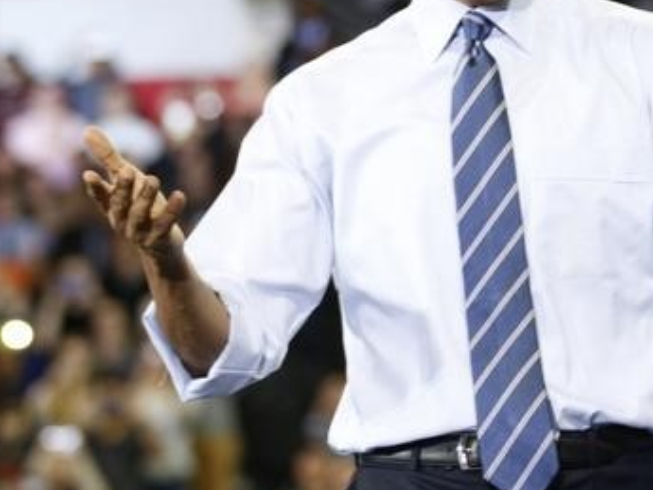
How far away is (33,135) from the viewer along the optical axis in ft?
60.2

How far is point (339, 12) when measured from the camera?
71.7 ft

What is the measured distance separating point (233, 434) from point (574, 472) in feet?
34.9

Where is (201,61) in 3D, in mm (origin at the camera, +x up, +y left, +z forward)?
(1401, 953, 22860)

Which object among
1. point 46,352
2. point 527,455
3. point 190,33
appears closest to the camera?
point 527,455

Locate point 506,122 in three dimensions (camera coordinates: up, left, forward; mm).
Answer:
(184, -269, 4470)

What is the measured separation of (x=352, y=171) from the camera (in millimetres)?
4540

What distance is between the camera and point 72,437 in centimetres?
1433

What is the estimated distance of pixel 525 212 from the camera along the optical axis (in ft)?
14.5

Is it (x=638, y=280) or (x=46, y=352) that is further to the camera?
(x=46, y=352)

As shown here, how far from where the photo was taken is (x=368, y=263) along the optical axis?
447 centimetres

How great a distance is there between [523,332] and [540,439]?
165 millimetres

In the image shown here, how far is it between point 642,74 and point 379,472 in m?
0.74

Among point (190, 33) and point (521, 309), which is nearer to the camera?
point (521, 309)

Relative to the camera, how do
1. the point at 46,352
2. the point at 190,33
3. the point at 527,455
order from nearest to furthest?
the point at 527,455
the point at 46,352
the point at 190,33

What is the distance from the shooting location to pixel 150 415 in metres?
14.5

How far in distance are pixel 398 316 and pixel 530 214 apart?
0.25m

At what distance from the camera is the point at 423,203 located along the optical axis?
4.46 m

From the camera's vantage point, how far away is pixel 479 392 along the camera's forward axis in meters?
4.33

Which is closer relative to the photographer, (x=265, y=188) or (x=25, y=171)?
(x=265, y=188)

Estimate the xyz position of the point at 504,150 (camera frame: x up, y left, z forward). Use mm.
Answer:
(140, -264, 4432)

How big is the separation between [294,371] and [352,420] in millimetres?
10366

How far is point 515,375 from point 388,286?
252 millimetres
